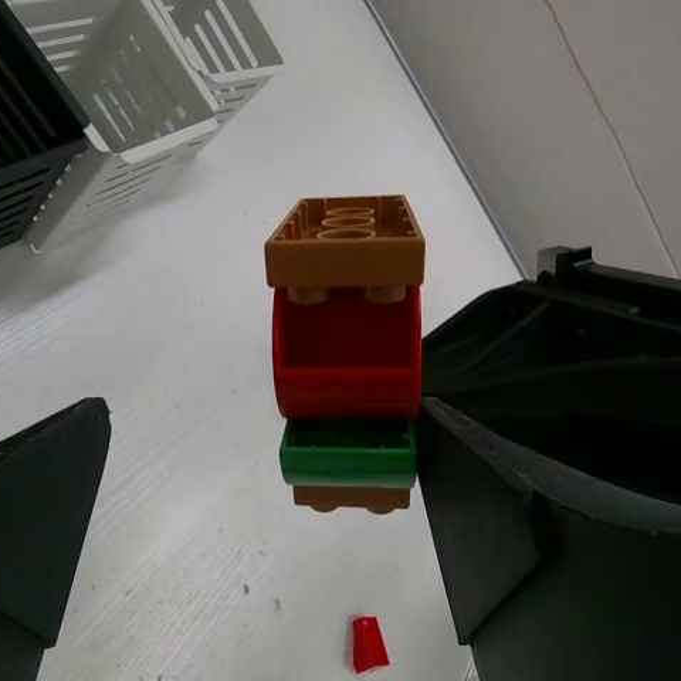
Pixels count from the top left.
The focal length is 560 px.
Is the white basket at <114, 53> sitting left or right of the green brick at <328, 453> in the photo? left
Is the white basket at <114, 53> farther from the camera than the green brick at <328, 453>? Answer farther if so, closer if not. farther
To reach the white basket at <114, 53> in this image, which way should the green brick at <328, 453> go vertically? up
